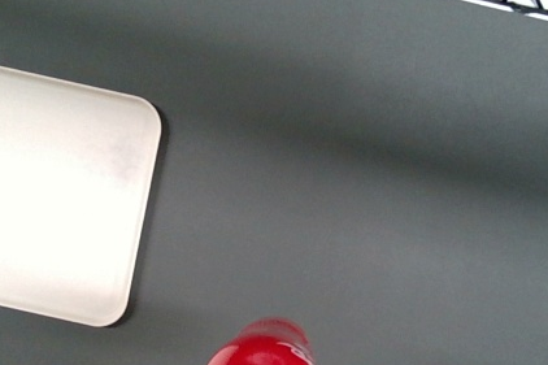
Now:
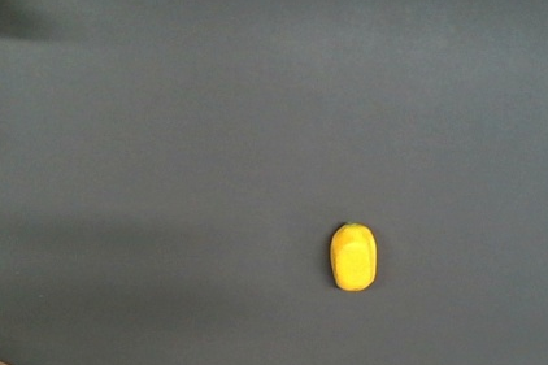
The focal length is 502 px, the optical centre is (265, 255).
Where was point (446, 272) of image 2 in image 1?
out of view
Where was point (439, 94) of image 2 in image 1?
out of view
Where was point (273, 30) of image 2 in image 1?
[411, 248]
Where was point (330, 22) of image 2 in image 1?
[462, 248]
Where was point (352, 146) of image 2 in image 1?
[468, 357]
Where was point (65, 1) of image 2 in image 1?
[230, 199]
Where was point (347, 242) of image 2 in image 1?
out of view
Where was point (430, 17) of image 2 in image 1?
out of view
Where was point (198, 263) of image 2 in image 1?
out of view
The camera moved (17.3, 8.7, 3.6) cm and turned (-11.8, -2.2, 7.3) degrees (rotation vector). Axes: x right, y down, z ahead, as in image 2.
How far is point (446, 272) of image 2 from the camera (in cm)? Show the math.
In image 1: out of view, so can't triangulate
Depth ≈ 59.7 cm
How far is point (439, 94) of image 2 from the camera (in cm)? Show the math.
In image 1: out of view, so can't triangulate
Depth ≈ 53.7 cm
